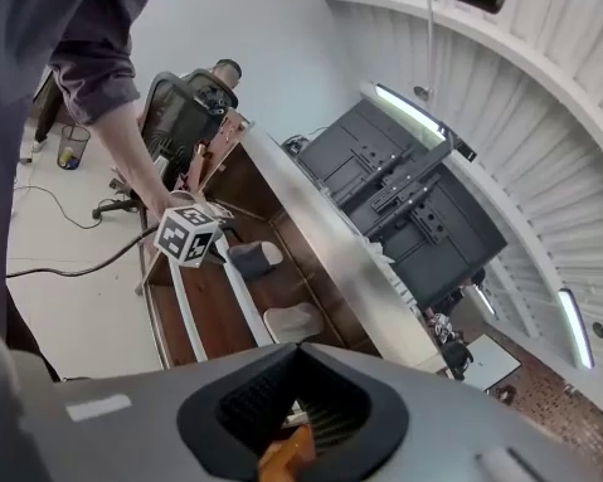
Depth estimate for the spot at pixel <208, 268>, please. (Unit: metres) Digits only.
0.824
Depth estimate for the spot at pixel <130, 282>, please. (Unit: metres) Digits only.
0.862
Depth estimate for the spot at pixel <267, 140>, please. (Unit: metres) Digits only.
0.477
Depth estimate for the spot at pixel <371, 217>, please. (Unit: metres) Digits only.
0.911
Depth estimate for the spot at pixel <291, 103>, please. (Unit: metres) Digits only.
2.302
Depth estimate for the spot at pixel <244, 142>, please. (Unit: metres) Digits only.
0.524
